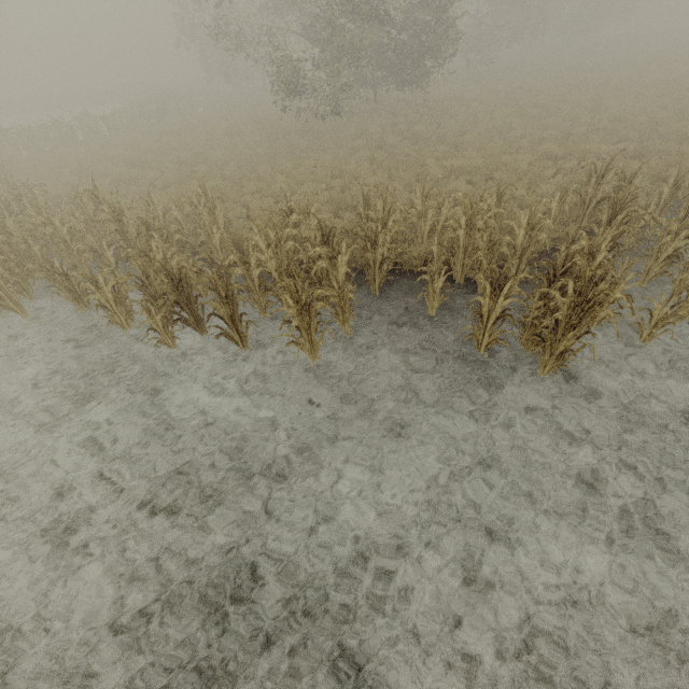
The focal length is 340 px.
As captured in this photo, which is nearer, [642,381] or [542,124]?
[642,381]

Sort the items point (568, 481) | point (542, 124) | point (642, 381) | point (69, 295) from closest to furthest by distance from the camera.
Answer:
point (568, 481) → point (642, 381) → point (69, 295) → point (542, 124)

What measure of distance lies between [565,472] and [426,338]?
3063mm

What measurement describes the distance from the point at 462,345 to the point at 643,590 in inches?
155

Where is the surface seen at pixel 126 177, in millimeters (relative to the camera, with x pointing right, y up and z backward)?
(-9883, 7589, -15617)

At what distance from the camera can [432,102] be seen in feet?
72.6

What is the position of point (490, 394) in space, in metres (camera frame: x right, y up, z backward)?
(2.37, -0.81, -5.59)

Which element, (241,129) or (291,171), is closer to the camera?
(291,171)

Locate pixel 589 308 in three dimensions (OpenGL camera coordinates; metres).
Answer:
(4.08, 0.60, -5.74)

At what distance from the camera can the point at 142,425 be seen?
5.77 metres

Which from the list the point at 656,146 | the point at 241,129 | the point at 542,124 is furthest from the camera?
the point at 241,129

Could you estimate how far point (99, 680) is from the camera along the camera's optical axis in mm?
3484

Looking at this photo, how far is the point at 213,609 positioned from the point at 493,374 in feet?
16.8

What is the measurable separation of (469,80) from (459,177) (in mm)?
24679

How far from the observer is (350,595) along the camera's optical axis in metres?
3.81

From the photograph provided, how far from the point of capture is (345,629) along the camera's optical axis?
3602 mm

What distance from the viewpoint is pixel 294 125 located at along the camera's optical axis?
21.7 metres

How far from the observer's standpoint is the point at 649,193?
9.99m

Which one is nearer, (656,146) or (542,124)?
(656,146)

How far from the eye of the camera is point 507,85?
2517 cm

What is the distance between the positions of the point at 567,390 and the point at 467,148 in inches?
485
